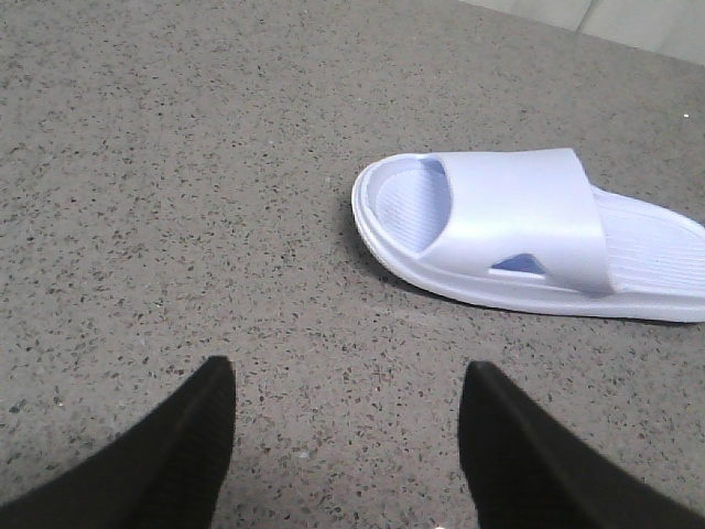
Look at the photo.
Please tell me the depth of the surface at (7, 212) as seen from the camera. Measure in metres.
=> 0.263 m
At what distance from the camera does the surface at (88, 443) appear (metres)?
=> 0.210 m
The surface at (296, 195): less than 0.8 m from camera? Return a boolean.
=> true
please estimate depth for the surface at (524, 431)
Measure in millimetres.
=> 85 mm
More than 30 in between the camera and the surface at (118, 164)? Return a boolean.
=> false
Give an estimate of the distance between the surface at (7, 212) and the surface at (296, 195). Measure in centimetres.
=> 14.4 cm
